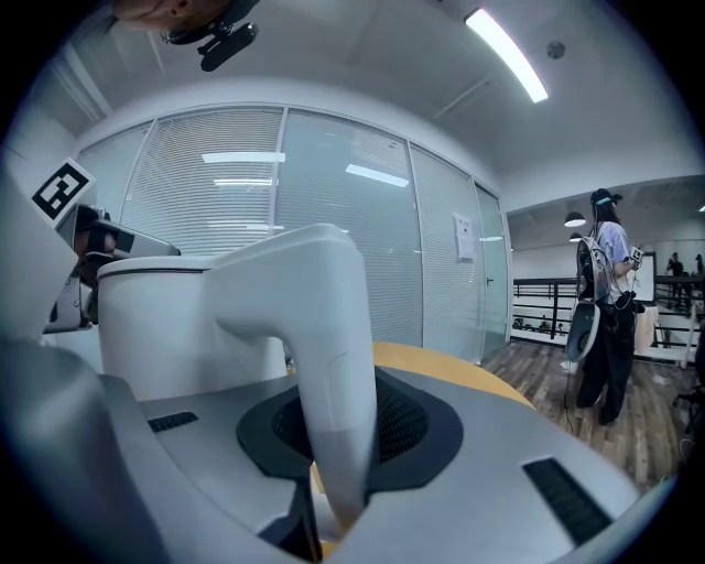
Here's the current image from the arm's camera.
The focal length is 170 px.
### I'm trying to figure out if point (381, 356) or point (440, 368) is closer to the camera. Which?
point (440, 368)

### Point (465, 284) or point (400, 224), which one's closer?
point (400, 224)

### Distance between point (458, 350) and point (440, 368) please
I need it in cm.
131.1 centimetres

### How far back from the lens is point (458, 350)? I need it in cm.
147.6 centimetres

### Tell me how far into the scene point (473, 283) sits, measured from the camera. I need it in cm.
156.3 centimetres

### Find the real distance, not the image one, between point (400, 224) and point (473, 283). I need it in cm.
109.8 centimetres

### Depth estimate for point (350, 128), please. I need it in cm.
103.9 centimetres

